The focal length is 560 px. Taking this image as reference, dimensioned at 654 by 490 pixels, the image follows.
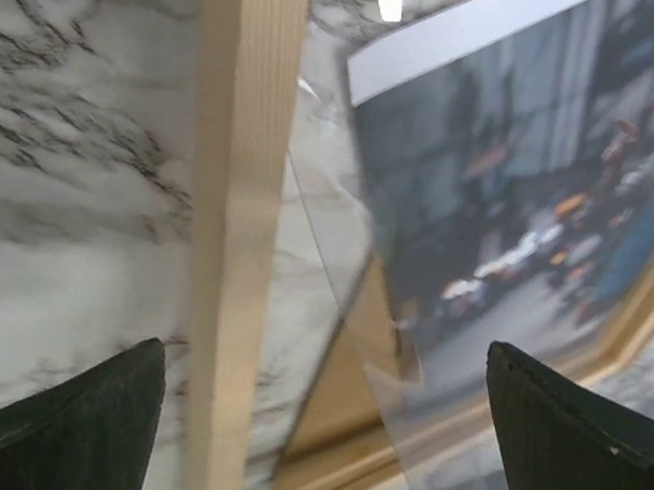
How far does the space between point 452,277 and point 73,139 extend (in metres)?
0.177

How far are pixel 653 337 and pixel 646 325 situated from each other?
14.1cm

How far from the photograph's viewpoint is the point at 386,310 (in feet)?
0.843

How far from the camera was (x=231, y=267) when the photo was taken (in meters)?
0.148

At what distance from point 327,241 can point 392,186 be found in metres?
0.032

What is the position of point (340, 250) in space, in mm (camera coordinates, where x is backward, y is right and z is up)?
(-221, 5, -2)

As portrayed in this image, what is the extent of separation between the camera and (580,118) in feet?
0.765

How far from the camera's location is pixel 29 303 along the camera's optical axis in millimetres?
168

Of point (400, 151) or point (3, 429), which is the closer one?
point (3, 429)

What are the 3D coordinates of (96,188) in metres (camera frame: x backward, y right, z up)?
(-0.156, -0.062, 0.015)

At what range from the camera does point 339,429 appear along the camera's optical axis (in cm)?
31.3

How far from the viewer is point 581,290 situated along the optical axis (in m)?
0.355

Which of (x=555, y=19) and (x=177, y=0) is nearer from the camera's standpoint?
(x=177, y=0)

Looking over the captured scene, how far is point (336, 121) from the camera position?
0.592 feet

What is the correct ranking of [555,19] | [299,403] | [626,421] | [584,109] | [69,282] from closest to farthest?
[626,421] → [69,282] → [555,19] → [584,109] → [299,403]

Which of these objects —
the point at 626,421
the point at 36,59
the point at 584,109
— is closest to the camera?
the point at 626,421

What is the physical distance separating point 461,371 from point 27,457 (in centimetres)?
29.0

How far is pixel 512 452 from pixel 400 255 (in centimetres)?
12.3

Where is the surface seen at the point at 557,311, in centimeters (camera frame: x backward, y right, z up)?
(-35.6, 14.9, -4.3)

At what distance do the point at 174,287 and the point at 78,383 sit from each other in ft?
0.268

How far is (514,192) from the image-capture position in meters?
0.245

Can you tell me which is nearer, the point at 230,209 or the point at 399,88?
the point at 230,209

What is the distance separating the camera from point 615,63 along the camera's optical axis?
222 mm
